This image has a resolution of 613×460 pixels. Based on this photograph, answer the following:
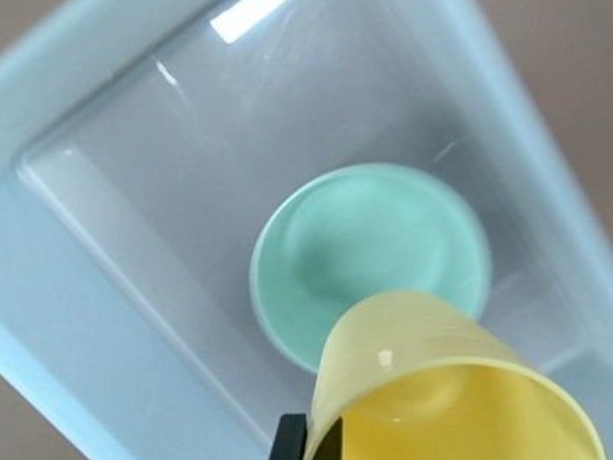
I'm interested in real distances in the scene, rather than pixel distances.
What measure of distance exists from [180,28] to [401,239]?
0.168 metres

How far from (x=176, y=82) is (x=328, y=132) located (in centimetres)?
8.7

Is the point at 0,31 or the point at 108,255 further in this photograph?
the point at 108,255

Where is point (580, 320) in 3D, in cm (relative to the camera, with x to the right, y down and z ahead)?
(17.4, 5.7, 34.8)

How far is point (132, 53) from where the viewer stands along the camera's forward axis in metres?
0.297

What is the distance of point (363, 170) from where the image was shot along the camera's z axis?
1.051ft

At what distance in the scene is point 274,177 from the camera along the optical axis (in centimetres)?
32.8

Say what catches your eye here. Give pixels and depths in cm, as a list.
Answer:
- yellow cup [458,440]: 21.0 cm
- mint bowl [370,255]: 33.9 cm

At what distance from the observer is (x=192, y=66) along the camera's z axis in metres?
0.309

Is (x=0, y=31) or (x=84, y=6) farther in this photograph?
(x=0, y=31)

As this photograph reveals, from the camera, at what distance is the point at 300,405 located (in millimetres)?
378

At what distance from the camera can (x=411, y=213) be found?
32.8cm

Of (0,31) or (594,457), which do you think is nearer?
(594,457)

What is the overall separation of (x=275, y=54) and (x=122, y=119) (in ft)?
0.304

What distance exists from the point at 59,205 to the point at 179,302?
90 millimetres

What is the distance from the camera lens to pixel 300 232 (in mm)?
336

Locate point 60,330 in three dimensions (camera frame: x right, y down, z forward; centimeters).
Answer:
(-12.4, 5.1, 29.5)

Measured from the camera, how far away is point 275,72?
30.8cm
